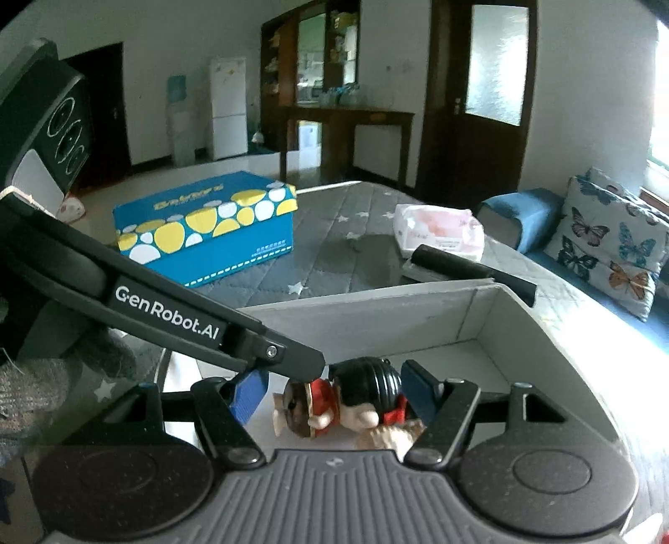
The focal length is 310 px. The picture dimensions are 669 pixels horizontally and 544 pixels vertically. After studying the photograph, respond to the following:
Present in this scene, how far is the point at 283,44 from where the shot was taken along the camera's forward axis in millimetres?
3144

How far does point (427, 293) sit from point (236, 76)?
14.200 feet

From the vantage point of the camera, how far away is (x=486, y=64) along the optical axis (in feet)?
5.49

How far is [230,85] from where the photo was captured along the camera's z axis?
3.26 meters

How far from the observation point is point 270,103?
3.72 m

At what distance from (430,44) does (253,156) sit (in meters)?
2.56

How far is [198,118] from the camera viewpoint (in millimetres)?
3500

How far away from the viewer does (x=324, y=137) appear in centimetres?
294.9

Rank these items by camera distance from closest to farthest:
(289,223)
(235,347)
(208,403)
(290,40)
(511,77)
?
(208,403) → (235,347) → (289,223) → (511,77) → (290,40)

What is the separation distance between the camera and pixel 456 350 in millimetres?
280

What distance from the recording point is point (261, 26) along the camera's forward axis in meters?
3.17

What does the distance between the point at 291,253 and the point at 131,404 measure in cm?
36.5

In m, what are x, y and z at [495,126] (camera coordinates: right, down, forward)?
(1.126, -1.139, 1.747)

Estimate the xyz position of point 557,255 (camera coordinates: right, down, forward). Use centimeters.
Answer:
(99.4, -15.5, 112.3)

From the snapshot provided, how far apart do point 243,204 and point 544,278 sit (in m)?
0.44

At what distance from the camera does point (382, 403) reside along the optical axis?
18.1cm

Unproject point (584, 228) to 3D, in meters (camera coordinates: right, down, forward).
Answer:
(1.129, -0.275, 1.048)

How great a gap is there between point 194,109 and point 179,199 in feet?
13.78

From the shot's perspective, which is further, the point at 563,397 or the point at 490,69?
the point at 490,69

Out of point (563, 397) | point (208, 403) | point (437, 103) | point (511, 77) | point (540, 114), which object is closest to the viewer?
point (208, 403)

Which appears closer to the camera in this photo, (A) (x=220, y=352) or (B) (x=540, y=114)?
(A) (x=220, y=352)

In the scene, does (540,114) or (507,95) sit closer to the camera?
(540,114)

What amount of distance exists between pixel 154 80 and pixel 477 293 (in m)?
4.55
